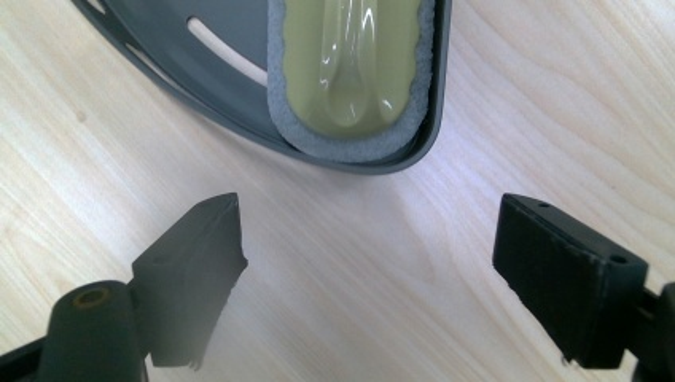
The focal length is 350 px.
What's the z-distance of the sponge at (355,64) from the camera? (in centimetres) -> 14.5cm
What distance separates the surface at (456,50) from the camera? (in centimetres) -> 18.9cm
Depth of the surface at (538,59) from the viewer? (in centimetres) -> 18.8cm
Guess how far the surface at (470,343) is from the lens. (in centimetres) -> 20.5cm
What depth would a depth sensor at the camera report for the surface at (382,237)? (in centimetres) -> 20.0cm
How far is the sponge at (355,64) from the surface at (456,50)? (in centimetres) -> 7.6cm
